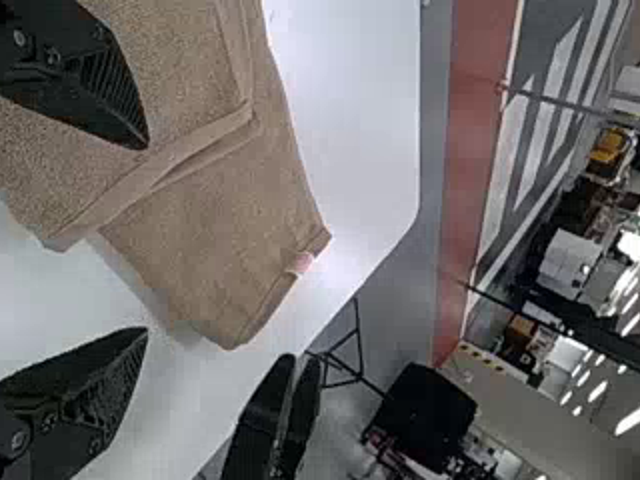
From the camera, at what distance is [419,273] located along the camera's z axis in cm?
360.3

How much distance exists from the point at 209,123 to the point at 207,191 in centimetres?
5.6

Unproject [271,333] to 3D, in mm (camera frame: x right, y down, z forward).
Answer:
(-58, 109, 508)

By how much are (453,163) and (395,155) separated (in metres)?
2.704

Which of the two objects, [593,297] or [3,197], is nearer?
[3,197]

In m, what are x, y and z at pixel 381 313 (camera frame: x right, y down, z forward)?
(0.461, 0.556, 3.315)

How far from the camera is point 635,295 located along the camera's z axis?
9317mm

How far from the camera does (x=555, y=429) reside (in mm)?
5340

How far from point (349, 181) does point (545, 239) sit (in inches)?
324.18

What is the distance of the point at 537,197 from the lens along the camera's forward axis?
6.177 m

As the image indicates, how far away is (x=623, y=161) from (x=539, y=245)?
1.929m

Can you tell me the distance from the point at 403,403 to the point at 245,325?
4281 millimetres

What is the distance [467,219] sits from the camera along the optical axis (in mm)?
4004

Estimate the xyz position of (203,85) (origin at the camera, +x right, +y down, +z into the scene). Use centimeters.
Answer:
(-7.7, -10.2, 28.2)

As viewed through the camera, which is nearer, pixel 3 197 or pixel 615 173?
pixel 3 197

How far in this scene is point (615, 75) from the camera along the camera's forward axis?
6.381m

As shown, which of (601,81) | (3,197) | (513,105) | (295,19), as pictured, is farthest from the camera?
(601,81)

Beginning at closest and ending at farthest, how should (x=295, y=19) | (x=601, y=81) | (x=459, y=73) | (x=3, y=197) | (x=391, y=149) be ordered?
(x=3, y=197) → (x=295, y=19) → (x=391, y=149) → (x=459, y=73) → (x=601, y=81)

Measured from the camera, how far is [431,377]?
14.447ft

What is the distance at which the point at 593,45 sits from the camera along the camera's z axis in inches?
186.65

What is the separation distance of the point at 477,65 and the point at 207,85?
108.52 inches

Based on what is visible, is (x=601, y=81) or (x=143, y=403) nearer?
(x=143, y=403)

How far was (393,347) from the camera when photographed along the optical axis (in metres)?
3.996
